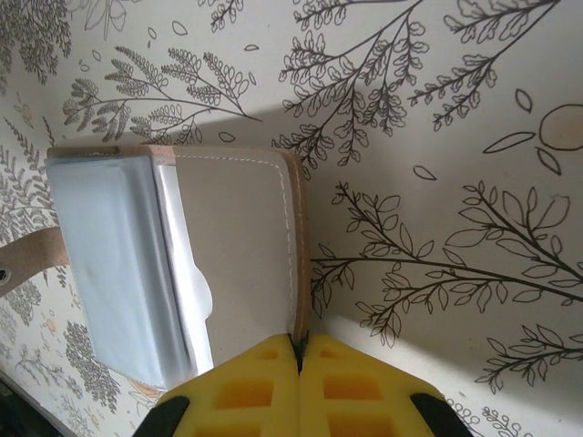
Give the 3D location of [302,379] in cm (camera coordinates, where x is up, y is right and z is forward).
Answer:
(-3.1, 0.2, 6.9)

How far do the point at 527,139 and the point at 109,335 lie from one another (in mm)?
175

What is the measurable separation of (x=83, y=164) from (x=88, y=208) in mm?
18

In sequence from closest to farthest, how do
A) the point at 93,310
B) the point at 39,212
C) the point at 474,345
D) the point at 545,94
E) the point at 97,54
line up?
1. the point at 545,94
2. the point at 474,345
3. the point at 97,54
4. the point at 93,310
5. the point at 39,212

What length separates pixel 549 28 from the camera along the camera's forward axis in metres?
0.065

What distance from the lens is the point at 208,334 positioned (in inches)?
5.29

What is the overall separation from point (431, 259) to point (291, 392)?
47mm

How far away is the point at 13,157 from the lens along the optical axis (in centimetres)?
20.0

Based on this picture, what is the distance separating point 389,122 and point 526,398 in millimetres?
74

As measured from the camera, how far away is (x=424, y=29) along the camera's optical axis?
75 millimetres

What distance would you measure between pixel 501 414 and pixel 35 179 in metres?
0.230

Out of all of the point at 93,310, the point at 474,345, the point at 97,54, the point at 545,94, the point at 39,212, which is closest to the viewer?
the point at 545,94

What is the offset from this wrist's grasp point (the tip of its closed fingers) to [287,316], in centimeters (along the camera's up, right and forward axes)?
(0.8, -0.3, 0.8)

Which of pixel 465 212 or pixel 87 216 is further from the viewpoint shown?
pixel 87 216

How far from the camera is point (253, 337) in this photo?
0.116 m

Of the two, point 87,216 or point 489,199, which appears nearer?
point 489,199

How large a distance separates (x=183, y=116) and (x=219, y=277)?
5.6 centimetres

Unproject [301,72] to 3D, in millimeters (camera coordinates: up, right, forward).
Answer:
(38, 2, 93)

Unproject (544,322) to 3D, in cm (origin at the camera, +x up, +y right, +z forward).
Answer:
(-2.3, 5.5, 7.8)

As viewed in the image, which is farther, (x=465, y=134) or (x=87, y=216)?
(x=87, y=216)

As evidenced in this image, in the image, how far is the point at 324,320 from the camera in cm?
11.1

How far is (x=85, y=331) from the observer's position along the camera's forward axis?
212 millimetres

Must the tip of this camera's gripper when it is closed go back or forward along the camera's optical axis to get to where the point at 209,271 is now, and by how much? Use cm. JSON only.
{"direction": "forward", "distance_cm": 3.0}

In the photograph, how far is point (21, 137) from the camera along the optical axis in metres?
0.188

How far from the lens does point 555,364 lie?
79 millimetres

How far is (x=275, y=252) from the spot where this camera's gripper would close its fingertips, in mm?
27

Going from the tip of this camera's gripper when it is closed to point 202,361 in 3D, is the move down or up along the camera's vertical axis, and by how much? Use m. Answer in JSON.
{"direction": "down", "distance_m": 0.023}
